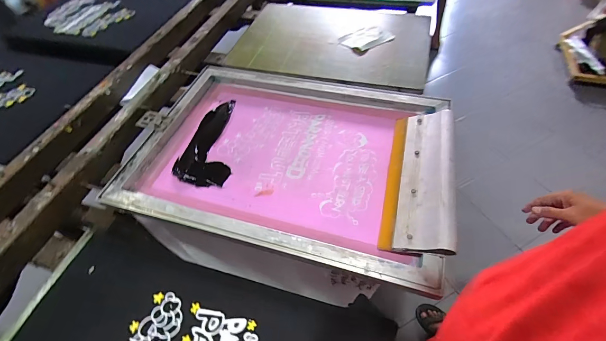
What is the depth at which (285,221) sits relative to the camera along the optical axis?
1.913ft

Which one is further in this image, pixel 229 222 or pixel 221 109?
pixel 221 109

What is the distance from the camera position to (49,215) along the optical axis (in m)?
0.659

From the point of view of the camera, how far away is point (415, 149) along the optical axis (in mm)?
617

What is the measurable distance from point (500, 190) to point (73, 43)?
2159 mm

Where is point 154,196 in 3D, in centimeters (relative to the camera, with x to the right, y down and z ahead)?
(-31.2, 5.4, 63.9)

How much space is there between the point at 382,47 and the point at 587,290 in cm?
82.7

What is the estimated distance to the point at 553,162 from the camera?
172.8 cm

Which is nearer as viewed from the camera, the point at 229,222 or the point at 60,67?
the point at 229,222

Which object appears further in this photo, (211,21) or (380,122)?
(211,21)

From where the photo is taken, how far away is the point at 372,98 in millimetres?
745

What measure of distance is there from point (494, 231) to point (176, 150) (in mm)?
1843

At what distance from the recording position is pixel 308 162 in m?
0.662

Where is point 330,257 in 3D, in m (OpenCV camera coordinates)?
(0.047, 0.147, 0.510)

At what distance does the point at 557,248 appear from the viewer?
0.950 feet

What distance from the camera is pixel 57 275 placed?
21.63 inches

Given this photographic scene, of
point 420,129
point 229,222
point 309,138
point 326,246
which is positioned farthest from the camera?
point 309,138

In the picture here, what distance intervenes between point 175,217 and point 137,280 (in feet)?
0.402

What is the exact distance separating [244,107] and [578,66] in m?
2.180

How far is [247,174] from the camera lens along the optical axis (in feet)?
2.176

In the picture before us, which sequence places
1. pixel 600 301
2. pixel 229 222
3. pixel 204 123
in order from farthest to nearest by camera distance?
pixel 204 123
pixel 229 222
pixel 600 301

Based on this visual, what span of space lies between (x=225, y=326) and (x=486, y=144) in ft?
6.195

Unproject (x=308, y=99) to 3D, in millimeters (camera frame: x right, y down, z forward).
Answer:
(14, -186, 790)
